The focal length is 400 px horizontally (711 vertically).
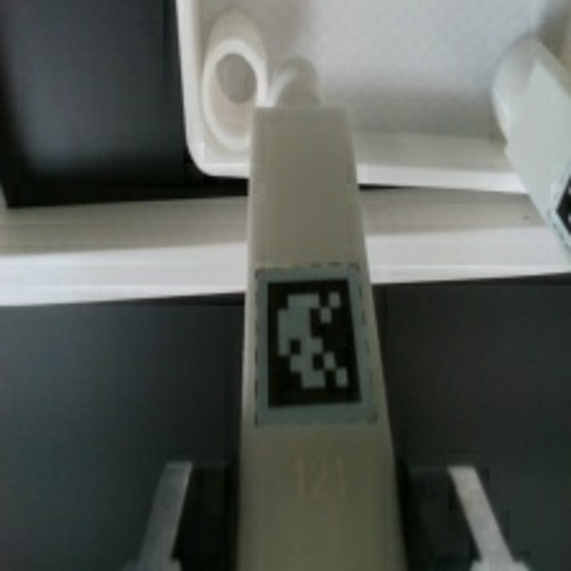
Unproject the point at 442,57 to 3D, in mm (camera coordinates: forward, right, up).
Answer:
(228, 86, 71)

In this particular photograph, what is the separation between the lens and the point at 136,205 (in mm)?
249

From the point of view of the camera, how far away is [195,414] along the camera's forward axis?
31.9 centimetres

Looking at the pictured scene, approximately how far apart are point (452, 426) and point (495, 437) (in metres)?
0.041

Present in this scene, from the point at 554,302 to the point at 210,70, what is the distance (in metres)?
0.262

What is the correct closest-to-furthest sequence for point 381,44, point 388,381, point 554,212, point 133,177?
point 554,212, point 381,44, point 133,177, point 388,381

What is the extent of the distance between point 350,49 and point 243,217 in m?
0.082

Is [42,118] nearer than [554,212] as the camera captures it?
No

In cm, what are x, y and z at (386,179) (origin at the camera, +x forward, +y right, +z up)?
(22.8, 5.5, 3.2)

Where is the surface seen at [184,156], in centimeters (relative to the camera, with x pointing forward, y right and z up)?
(24.3, -6.3, 4.2)

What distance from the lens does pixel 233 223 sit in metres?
0.240

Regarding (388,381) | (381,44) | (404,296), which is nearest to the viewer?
(381,44)

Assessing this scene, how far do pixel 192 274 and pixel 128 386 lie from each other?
10.6 cm

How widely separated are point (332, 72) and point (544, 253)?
0.470 ft

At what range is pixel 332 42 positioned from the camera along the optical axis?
0.727 ft

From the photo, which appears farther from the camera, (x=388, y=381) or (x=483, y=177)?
(x=388, y=381)

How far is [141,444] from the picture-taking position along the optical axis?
1.078 ft

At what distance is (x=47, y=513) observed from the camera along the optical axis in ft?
1.161

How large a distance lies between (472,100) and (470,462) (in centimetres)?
19.8

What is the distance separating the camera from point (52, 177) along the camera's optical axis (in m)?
0.244

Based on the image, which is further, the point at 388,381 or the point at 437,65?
the point at 388,381

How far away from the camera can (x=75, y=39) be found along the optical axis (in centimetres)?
21.7

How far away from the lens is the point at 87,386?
30.3 centimetres
